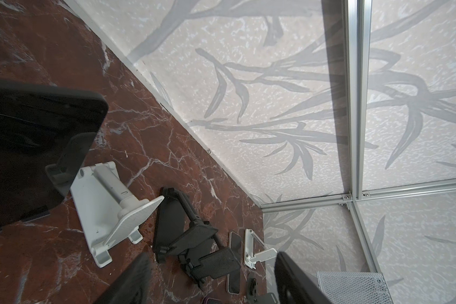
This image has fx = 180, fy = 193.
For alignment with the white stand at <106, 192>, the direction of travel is left.
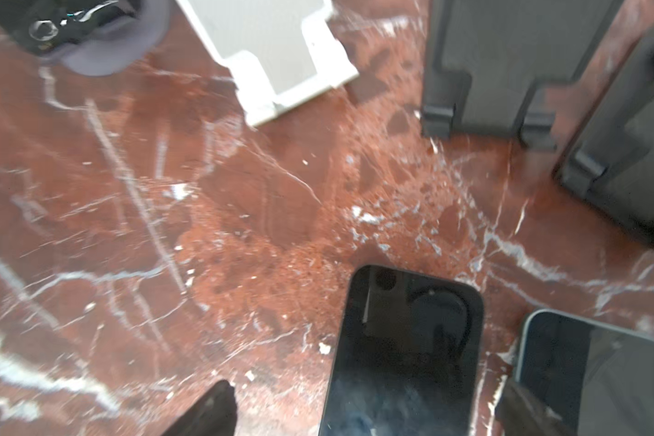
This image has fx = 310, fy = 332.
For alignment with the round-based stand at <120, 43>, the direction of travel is left.
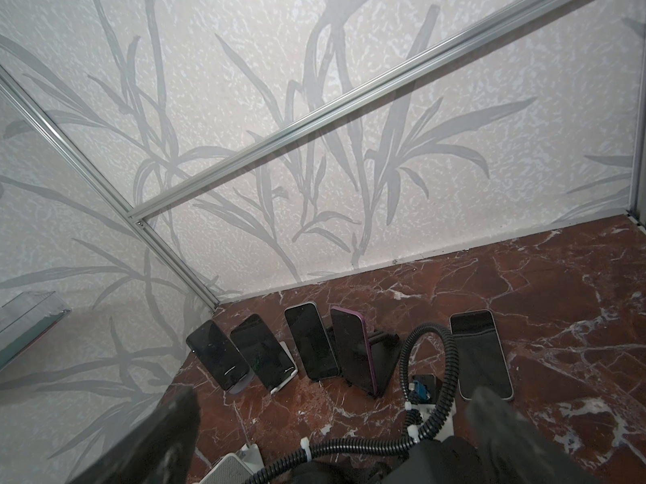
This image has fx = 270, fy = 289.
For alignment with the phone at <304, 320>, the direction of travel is left.
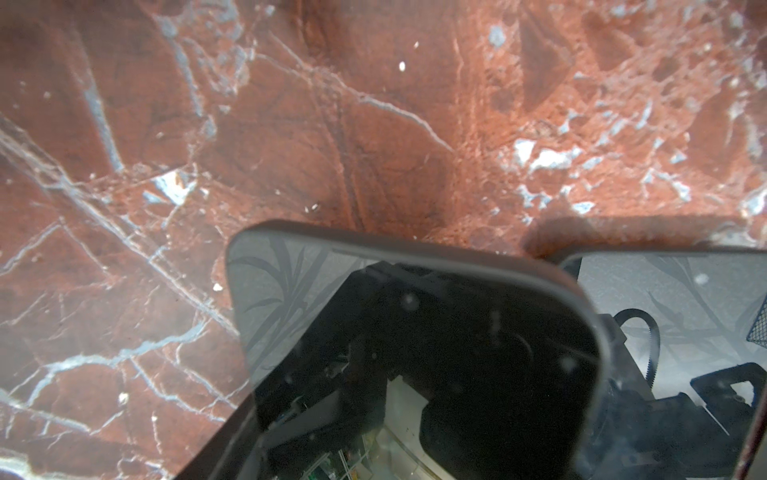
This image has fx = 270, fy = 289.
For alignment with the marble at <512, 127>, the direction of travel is right.
